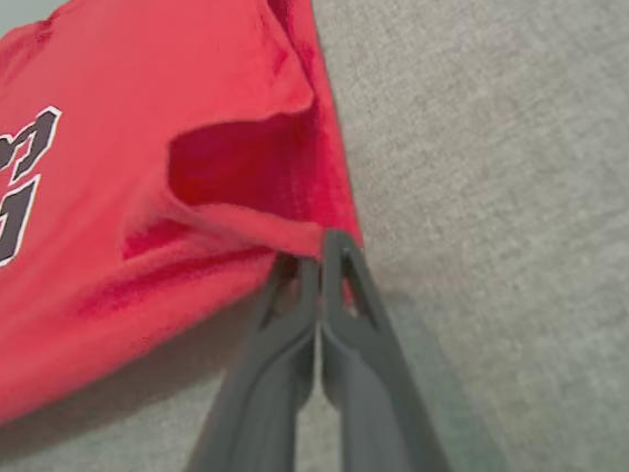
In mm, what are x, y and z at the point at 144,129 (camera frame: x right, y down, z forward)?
(-60, -38, 191)

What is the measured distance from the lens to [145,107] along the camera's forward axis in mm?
199

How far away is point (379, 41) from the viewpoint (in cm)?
15.3

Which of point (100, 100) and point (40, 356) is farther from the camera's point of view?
point (100, 100)

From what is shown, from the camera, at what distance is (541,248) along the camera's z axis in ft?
0.34

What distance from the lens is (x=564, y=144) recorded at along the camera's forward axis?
0.11 metres

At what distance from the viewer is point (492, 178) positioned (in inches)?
4.56

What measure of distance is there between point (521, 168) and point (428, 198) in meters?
0.02

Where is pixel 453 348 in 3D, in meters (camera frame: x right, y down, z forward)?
(0.027, 0.022, 0.107)

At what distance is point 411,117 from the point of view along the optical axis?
0.441ft

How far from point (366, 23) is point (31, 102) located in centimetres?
20.7

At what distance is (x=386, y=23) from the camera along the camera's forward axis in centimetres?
15.5

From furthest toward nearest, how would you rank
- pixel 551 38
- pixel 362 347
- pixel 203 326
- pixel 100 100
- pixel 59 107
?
pixel 59 107 → pixel 100 100 → pixel 203 326 → pixel 551 38 → pixel 362 347

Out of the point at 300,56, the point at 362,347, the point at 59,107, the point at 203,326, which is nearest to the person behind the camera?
the point at 362,347

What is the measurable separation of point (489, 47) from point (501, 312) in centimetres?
6.7

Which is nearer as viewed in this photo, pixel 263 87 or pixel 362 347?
pixel 362 347

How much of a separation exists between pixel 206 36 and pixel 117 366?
118mm

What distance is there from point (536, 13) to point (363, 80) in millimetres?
46

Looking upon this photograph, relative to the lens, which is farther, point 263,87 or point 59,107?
point 59,107

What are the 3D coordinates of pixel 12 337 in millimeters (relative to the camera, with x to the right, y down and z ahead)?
(-95, 32, 173)

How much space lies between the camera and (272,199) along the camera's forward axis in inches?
5.41

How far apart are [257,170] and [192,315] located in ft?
0.13

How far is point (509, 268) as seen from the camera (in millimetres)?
107
